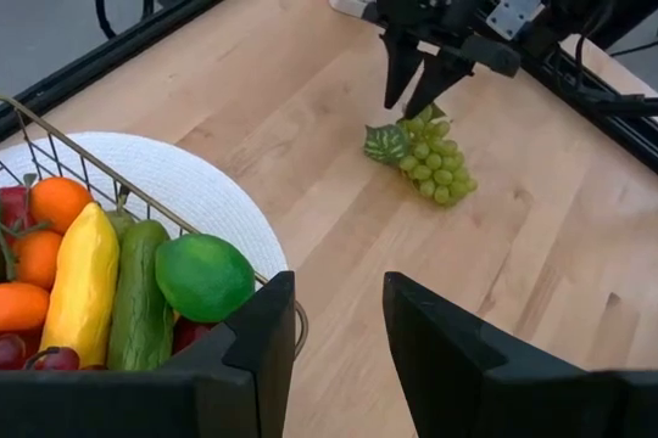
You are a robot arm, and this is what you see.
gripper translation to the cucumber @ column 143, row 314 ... 10.9 centimeters to the left / 8.2 centimeters down / 11.3 centimeters forward
